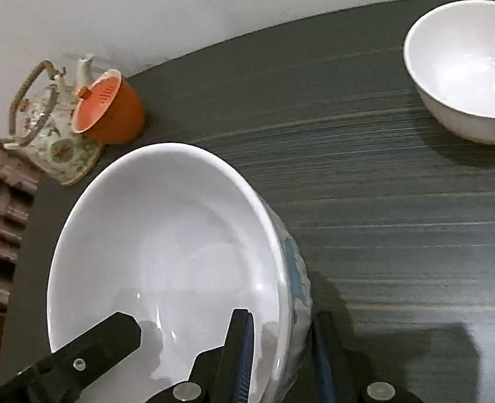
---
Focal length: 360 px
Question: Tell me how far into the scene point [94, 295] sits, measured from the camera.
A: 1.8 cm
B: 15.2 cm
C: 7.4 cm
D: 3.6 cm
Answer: B

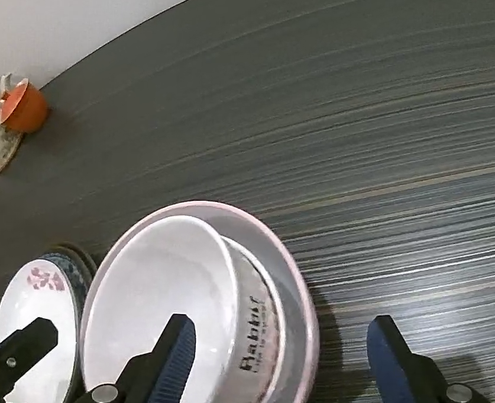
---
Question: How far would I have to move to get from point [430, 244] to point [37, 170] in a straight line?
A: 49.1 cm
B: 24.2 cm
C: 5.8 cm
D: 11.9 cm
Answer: A

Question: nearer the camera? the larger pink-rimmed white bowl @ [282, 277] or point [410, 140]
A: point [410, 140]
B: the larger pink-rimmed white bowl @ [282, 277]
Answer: B

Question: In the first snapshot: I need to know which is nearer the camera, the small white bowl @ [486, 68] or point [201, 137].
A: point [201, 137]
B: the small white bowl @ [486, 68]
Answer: B

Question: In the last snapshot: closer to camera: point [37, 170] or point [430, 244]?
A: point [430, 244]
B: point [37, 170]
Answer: A

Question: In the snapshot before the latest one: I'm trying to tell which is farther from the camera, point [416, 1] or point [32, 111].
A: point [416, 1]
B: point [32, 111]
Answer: B

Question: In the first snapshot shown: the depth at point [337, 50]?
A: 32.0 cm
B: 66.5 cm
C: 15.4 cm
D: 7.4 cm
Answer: A

